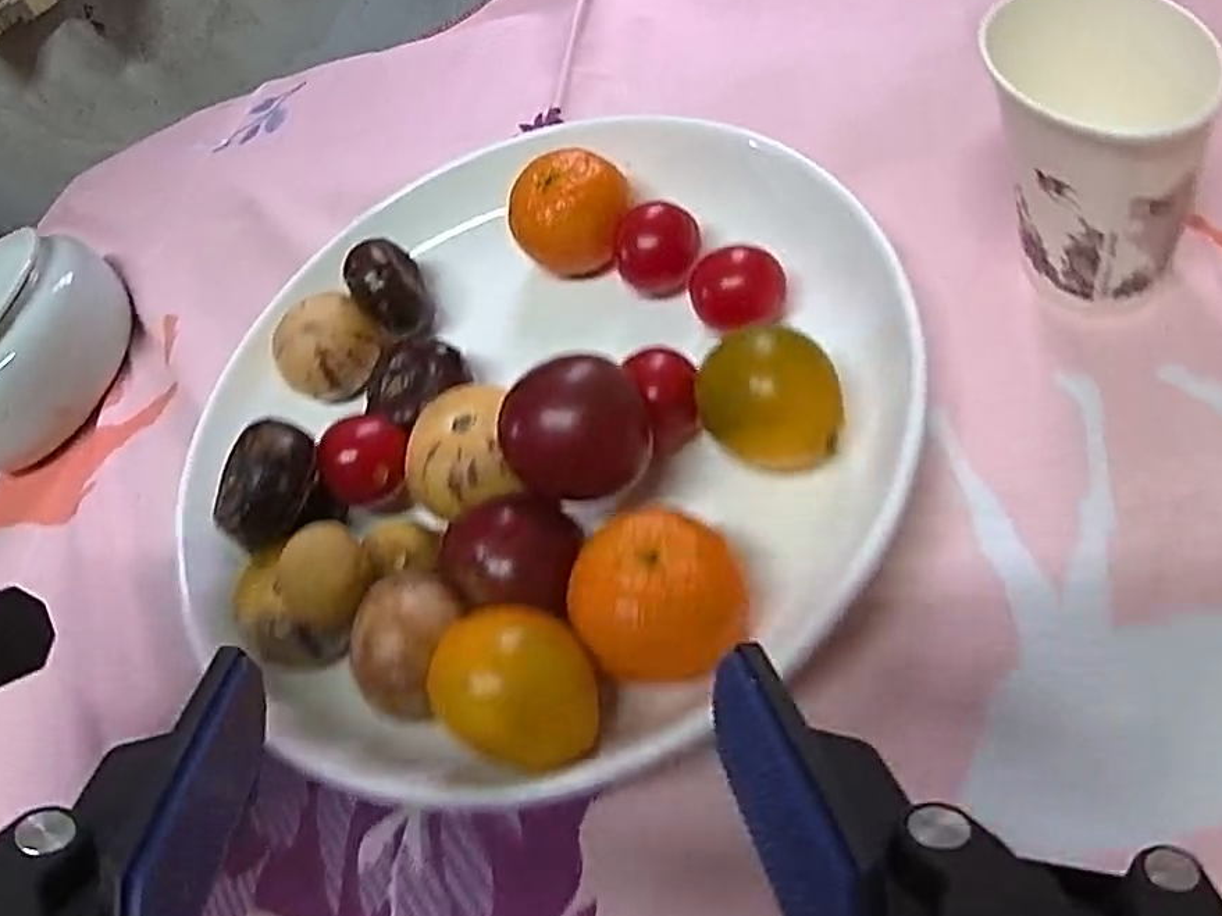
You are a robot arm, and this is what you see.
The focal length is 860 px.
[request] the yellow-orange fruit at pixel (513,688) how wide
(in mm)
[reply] 41 mm.
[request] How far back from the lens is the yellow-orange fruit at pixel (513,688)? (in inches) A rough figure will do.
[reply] 7 in.
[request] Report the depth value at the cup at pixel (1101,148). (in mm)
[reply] 158 mm.
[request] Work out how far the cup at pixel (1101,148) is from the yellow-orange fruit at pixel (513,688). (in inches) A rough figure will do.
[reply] 8 in.
